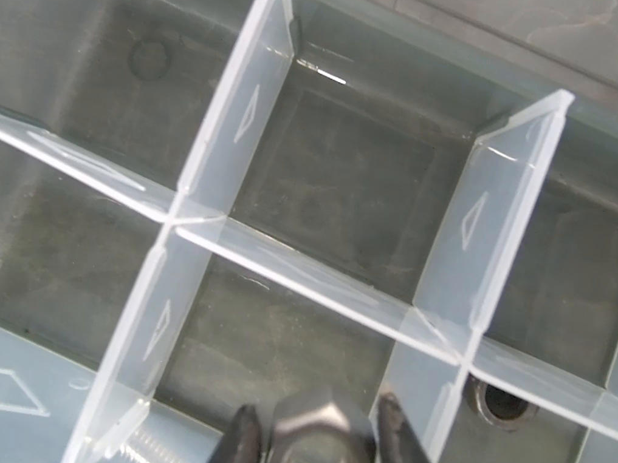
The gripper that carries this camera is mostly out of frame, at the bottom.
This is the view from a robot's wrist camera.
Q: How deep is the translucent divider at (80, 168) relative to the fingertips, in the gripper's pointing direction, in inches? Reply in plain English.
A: The along-axis distance from the fingertips to the translucent divider at (80, 168) works out to 1.3 in.
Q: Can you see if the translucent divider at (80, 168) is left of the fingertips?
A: Yes
